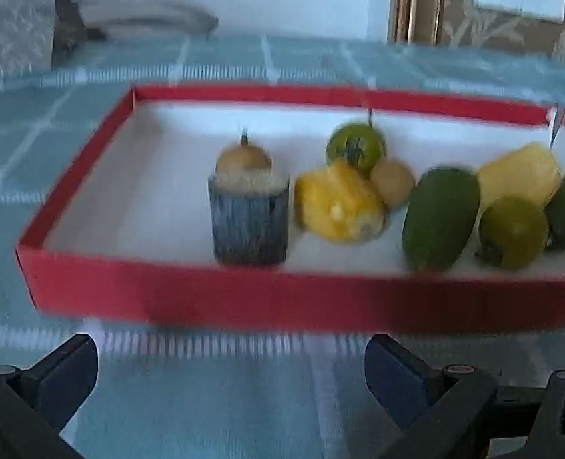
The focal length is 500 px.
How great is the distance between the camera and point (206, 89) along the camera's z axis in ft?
1.05

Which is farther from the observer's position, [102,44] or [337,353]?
[102,44]

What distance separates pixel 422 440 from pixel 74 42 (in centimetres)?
57.9

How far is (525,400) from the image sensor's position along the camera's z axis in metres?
0.09

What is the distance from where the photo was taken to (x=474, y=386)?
0.301 ft

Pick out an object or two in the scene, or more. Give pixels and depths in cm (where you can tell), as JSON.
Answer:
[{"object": "red tray", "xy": [358, 296], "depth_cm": 17.4}, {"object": "small brown fruit", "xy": [244, 159]}]

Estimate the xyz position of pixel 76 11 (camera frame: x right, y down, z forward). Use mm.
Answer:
(-235, -255, 507)

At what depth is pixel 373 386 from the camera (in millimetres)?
129

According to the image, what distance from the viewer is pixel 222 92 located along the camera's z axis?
323mm

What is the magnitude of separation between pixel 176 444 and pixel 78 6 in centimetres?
54.4

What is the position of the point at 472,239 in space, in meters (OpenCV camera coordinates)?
(0.097, 0.005, 0.241)

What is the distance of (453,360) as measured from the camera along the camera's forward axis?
0.596ft

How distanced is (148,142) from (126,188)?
5.8 cm

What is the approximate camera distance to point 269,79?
0.44m

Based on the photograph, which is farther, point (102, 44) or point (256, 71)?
point (102, 44)

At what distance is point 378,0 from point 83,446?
2.347 feet

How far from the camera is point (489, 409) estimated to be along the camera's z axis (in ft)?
0.28

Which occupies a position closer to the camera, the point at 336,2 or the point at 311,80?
the point at 311,80
